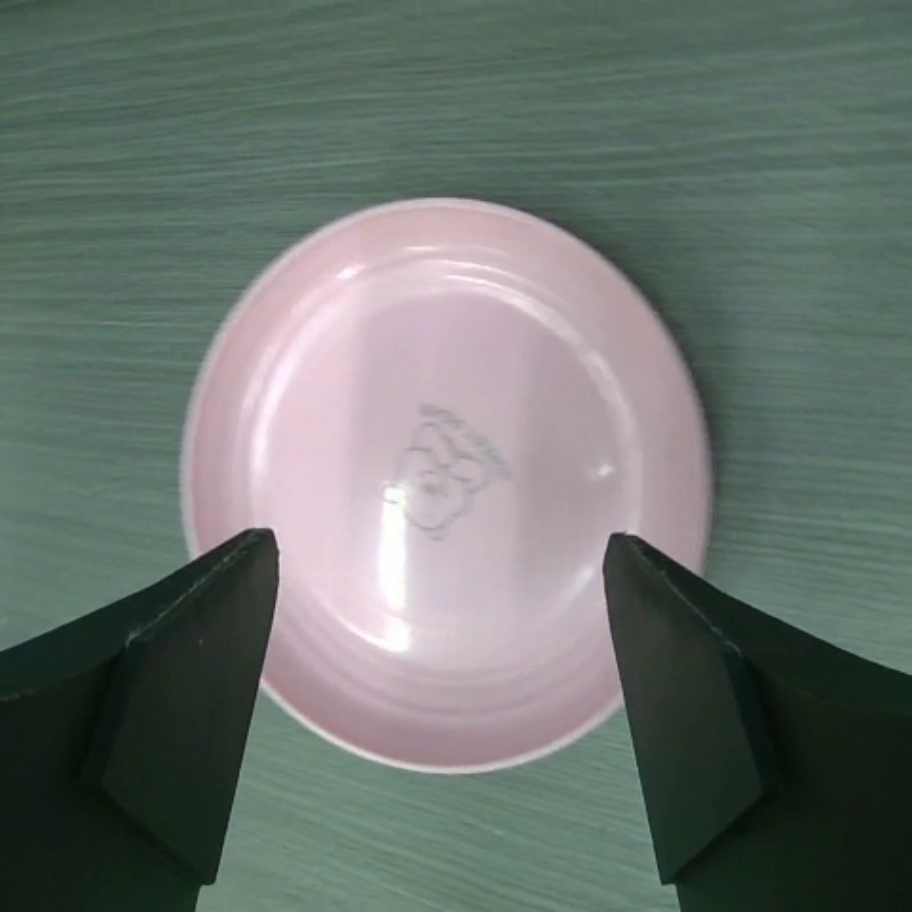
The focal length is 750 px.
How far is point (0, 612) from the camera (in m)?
0.38
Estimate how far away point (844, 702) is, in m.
0.06
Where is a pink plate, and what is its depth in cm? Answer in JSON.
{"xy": [445, 477], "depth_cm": 27.7}
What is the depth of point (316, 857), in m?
0.31
